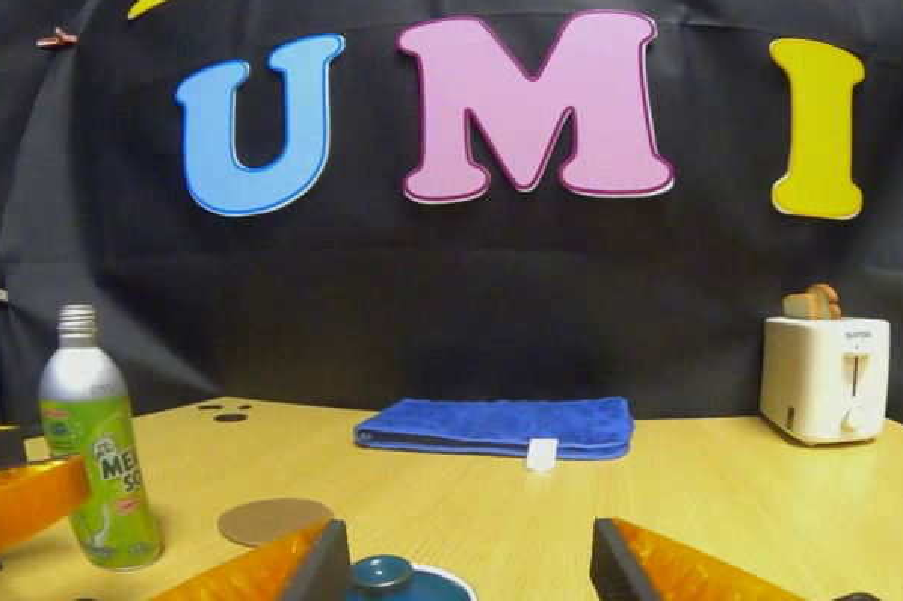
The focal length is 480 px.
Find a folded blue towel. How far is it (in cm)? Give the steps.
Position in the image: (497, 426)
Opposite edges: (355, 428), (633, 428)
Apparent span = 633 - 355 = 278 px
Actual span: about 35.1 cm
Depth = focal length * actual span / apparent span = 480 * 35.1 / 278 = 60.6 cm
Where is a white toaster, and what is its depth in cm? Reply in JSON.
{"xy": [826, 375], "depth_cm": 43.5}
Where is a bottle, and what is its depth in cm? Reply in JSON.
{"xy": [101, 462], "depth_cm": 21.1}
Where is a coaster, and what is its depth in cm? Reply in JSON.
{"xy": [274, 520], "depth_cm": 34.4}
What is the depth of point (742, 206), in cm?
57.7
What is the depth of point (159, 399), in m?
0.807
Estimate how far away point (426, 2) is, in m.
0.595
